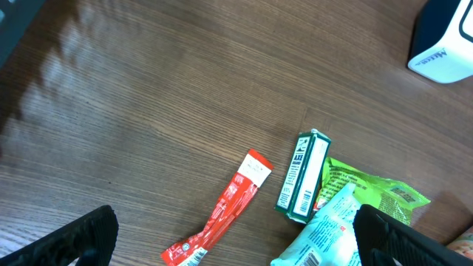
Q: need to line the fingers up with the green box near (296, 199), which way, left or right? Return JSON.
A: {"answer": "right"}
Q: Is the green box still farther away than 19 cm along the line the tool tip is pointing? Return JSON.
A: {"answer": false}
